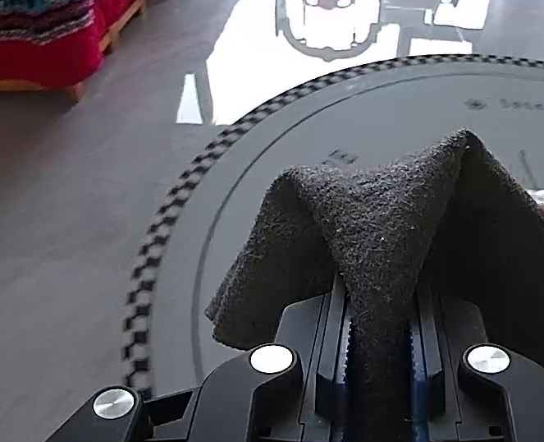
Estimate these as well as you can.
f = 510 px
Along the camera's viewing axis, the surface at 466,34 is 68 in out.
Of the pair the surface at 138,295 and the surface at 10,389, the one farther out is the surface at 10,389.
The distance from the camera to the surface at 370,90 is 23 in.
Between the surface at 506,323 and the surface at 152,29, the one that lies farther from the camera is the surface at 152,29.
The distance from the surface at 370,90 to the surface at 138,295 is 14 in.
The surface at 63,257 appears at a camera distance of 39 in.
